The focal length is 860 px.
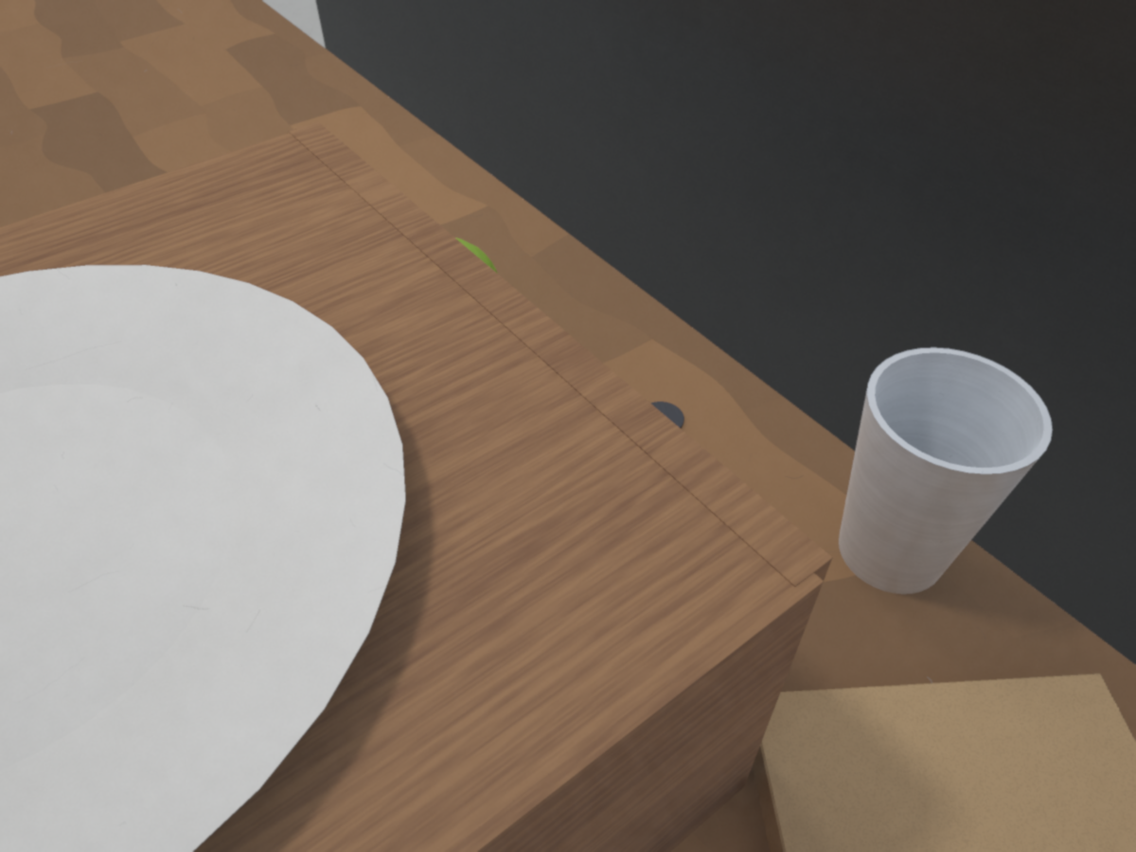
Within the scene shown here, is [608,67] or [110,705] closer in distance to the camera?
[110,705]

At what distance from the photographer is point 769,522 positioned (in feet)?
0.821

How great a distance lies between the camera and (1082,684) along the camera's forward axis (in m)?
0.352

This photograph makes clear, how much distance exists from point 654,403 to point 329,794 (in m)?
0.327

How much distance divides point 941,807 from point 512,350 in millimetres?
231

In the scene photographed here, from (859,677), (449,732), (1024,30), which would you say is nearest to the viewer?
(449,732)

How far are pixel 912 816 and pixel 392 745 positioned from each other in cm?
21.3

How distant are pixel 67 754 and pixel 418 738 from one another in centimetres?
8.0

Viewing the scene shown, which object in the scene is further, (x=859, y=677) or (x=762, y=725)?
(x=859, y=677)

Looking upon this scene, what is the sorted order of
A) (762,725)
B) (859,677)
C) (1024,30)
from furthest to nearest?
(1024,30), (859,677), (762,725)

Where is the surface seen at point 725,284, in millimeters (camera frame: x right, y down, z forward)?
(166, -149, 905)

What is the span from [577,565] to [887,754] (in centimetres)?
17.5

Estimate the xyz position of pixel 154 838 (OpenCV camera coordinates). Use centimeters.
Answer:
(-8.5, 8.5, 17.8)

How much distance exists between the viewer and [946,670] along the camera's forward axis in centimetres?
38.0

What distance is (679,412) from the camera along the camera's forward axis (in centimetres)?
48.7

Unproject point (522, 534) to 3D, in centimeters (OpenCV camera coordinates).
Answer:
(-1.3, 3.1, 24.8)

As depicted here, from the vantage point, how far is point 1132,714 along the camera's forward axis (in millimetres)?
367

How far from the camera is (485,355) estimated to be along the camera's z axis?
301 millimetres

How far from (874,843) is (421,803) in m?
0.195

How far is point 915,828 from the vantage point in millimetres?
314

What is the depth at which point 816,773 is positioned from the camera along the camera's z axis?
328mm

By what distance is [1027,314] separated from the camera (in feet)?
2.091

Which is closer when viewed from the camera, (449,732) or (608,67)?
(449,732)
